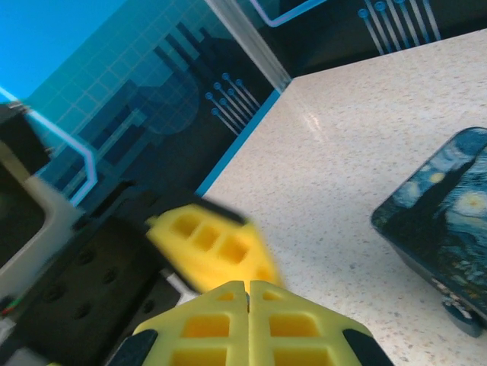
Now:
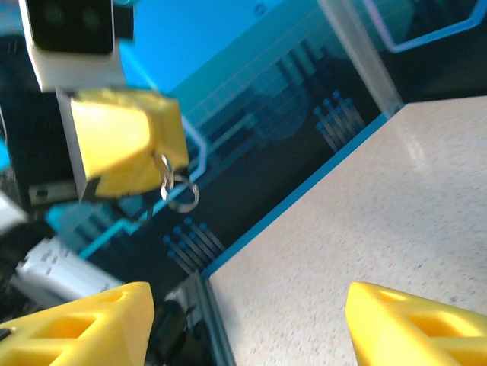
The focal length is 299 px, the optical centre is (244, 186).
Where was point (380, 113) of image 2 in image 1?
[273, 89]
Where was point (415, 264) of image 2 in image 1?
[317, 238]
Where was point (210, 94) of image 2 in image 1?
[83, 93]
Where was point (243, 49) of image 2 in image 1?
[111, 37]
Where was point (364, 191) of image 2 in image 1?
[266, 172]
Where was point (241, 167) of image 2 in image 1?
[139, 169]
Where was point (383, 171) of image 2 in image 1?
[280, 148]
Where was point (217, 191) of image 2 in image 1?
hidden
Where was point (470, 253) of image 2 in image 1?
[361, 216]
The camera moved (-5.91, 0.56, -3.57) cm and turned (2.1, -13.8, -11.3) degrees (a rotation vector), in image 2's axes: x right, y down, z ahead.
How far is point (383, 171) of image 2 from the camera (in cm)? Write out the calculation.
In image 1: (280, 148)
Lens distortion: small
Corrected for the turn = (280, 148) rotated by (-2.1, 13.8, 11.3) degrees = (362, 173)
Shift in x = 362 - 383 = -21 px
Pixels from centre = 362 - 244 = 118 px
Depth = (focal length · move right - pixels from centre · move ahead) / shift = (299 · (-5.91) - 118 · (-3.57)) / (-21) = (-1767.09 - (-421.26)) / (-21) = -1345.83 / (-21) = 64.1 cm
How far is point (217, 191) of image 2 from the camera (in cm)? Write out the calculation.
In image 1: hidden, so can't triangulate
Depth by eye ≈ 80.0 cm
